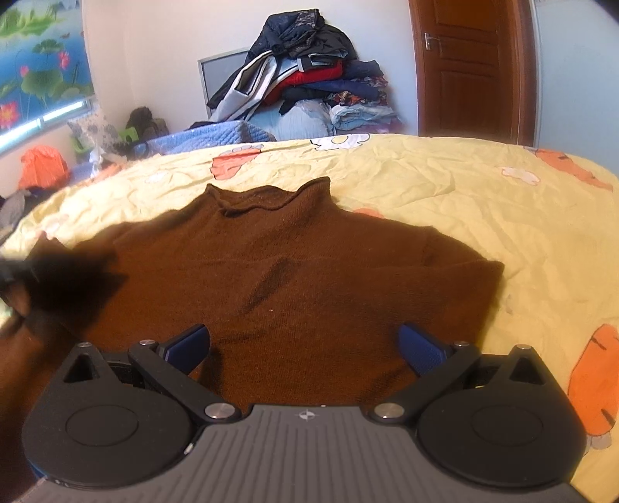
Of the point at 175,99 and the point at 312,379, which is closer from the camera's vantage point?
the point at 312,379

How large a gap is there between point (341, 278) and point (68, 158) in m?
2.472

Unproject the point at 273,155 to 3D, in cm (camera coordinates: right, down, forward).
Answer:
(-5.2, -16.8, 44.5)

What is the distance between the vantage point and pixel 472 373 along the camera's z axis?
7.2cm

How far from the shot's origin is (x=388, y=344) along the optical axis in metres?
0.135

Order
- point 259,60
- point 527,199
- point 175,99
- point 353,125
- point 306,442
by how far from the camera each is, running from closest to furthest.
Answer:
point 306,442 → point 527,199 → point 259,60 → point 353,125 → point 175,99

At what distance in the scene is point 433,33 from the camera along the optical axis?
1.453m

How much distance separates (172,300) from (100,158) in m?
0.753

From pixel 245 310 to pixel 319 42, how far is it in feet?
5.940

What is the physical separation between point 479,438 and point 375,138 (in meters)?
0.486

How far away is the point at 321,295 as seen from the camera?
172mm

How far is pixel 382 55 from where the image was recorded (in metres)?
1.663

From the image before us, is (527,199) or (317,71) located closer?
(527,199)

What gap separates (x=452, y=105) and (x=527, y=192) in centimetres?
205.3

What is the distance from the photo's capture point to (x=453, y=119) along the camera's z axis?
182.1 centimetres

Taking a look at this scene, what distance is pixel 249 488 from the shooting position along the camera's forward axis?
0.034 metres

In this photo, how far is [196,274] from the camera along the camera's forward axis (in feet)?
0.681

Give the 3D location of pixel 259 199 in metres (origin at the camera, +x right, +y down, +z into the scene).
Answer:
(-0.049, -0.063, 0.301)

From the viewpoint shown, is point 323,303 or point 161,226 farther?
point 161,226

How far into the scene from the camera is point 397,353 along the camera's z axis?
0.130m

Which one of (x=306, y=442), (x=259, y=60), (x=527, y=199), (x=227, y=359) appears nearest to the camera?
(x=306, y=442)

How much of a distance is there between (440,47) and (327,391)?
2.348 metres

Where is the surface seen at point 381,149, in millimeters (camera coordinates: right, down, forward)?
(113, -163, 397)
